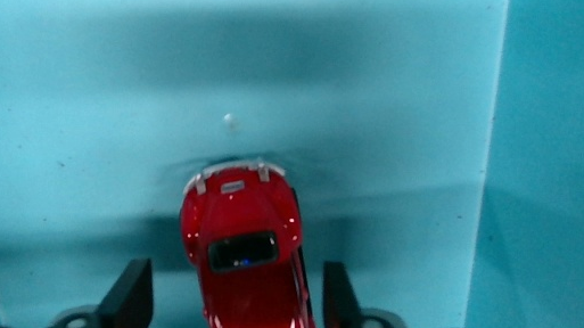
Image-frame vertical shift to point the fingers at the toy at x=239, y=213 = Up.
